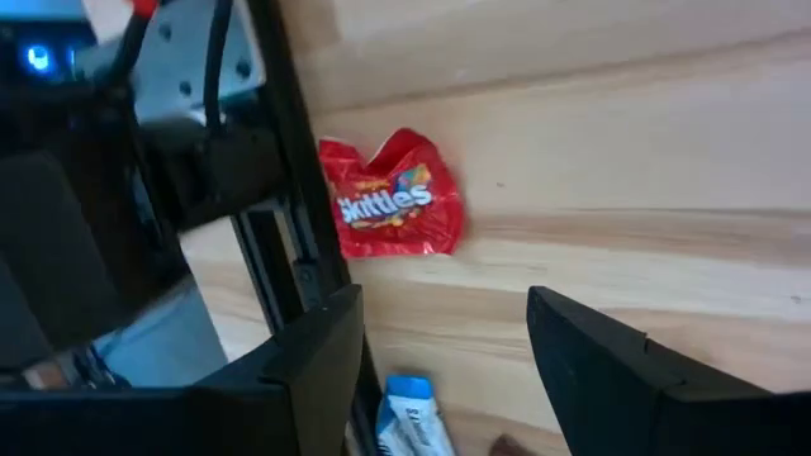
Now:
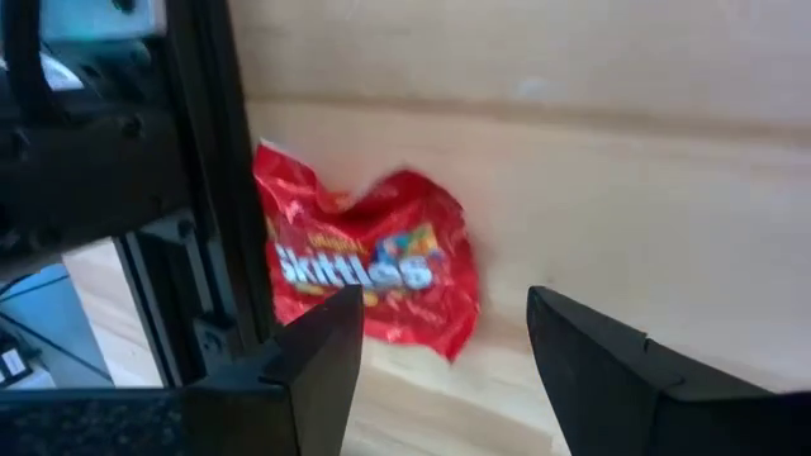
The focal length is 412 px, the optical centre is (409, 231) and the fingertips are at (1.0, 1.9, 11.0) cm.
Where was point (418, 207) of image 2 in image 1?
[414, 153]
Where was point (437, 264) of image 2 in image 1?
[432, 186]
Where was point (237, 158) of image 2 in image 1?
[309, 151]
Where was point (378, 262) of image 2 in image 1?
[398, 192]
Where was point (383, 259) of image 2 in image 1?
[400, 189]
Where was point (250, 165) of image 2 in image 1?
[316, 154]
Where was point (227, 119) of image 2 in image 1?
[300, 128]
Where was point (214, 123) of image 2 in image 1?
[294, 131]
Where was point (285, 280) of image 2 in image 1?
[345, 224]
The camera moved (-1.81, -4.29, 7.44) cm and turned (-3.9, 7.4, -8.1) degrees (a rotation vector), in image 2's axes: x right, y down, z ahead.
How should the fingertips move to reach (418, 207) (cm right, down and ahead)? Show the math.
Same point in image 1: (414, 153)
Lens distortion: small
Without the rotation = (414, 153) rotated by (3.9, -7.4, 8.1) degrees = (374, 121)
Disparity in y = 121 - 207 = -86 px
Pixels from centre = 121 - 231 = -110 px
Depth = (focal length * move down - pixels from centre * move ahead) / disparity = (412 * (-4.29) - (-110) * 7.44) / (-86) = (-1767.48 - (-818.4)) / (-86) = -949.08 / (-86) = 11.0 cm
Right of the camera = (x - centre x) * depth / focal length = (418 - 409) * 11.0 / 412 = 0.2 cm
Down from the camera = (y - centre y) * depth / focal length = (207 - 231) * 11.0 / 412 = -0.6 cm
Offset = (right, down, depth) - fingertips = (0.2, -0.6, 11.0) - (1.0, 1.9, 11.0) = (-0.8, -2.5, 0.0) cm
Between the fingers? no
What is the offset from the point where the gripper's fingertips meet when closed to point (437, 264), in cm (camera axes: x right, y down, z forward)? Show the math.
Same point in image 1: (432, 186)
Lens distortion: small
Without the rotation = (432, 186) rotated by (3.9, -7.4, 8.1) degrees = (387, 157)
Disparity in y = 157 - 264 = -107 px
Pixels from centre = 157 - 231 = -74 px
Depth = (focal length * move down - pixels from centre * move ahead) / disparity = (412 * (-4.29) - (-74) * 7.44) / (-107) = (-1767.48 - (-550.56)) / (-107) = -1216.92 / (-107) = 11.4 cm
Right of the camera = (x - centre x) * depth / focal length = (437 - 409) * 11.4 / 412 = 0.8 cm
Down from the camera = (y - centre y) * depth / focal length = (264 - 231) * 11.4 / 412 = 0.9 cm
Offset = (right, down, depth) - fingertips = (0.8, 0.9, 11.4) - (1.0, 1.9, 11.0) = (-0.2, -1.0, 0.4) cm
Between the fingers? maybe
